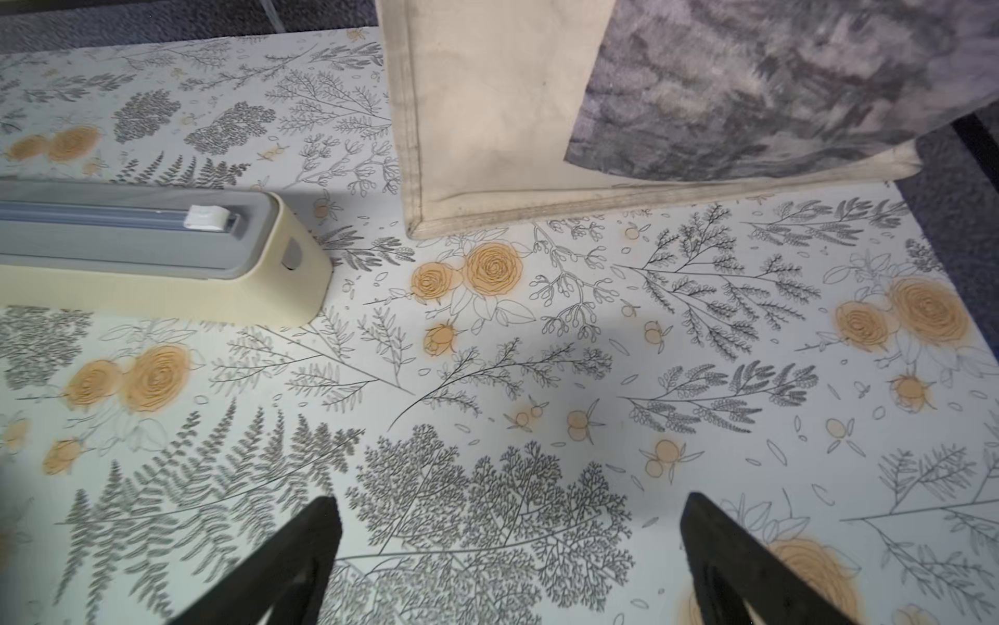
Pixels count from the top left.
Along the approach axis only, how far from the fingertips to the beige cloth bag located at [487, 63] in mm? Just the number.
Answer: 133
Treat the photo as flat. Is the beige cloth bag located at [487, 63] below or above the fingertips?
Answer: above
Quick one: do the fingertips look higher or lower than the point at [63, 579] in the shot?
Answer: higher
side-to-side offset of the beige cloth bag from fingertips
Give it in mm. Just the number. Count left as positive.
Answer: 10
